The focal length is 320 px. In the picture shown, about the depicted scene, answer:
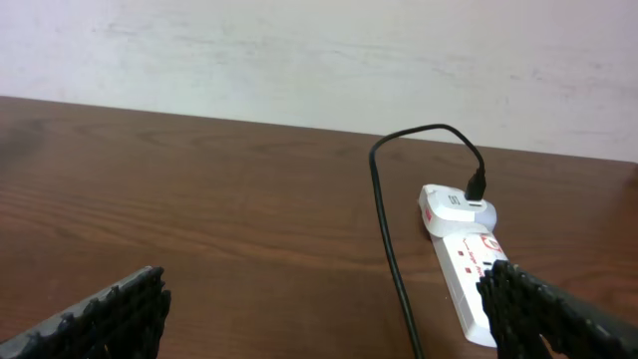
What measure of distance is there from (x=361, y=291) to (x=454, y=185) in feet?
0.829

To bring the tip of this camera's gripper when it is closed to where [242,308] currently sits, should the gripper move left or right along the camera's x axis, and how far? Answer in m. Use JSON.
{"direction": "left", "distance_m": 0.062}

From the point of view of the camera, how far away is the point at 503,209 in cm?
43.2

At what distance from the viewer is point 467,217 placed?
1.066 feet

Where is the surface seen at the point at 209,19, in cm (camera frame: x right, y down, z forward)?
(-17.7, -26.5, 53.7)

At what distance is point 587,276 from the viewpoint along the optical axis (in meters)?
0.339

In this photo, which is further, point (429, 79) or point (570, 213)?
point (429, 79)

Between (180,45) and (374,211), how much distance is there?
0.441 meters

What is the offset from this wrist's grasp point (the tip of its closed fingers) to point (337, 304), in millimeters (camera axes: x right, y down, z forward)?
(19, 77, 191)

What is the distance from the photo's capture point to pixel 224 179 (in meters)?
0.448

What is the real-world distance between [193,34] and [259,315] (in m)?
0.485

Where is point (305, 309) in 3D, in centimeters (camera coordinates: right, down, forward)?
(-0.9, 11.4, 28.0)

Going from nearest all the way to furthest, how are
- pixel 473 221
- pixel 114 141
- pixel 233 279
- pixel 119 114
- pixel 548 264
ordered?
pixel 233 279, pixel 473 221, pixel 548 264, pixel 114 141, pixel 119 114

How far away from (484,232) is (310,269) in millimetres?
186

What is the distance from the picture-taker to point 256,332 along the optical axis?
258mm

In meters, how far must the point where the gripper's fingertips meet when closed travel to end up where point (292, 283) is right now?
0.218

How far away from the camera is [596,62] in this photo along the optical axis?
1.721 ft

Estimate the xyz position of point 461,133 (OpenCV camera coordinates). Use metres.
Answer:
(0.270, -0.083, 0.599)

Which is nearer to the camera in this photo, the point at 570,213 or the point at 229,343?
the point at 229,343

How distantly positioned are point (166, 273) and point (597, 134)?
73.2 centimetres

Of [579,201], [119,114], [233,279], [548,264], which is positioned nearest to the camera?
[233,279]

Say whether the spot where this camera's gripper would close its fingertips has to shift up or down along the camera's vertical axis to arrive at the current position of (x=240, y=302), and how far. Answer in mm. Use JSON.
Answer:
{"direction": "down", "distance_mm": 74}

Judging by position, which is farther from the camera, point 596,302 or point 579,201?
point 579,201

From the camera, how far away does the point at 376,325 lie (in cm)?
27.0

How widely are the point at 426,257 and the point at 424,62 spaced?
0.353 metres

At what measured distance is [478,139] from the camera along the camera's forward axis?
1.994ft

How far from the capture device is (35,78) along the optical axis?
0.613 m
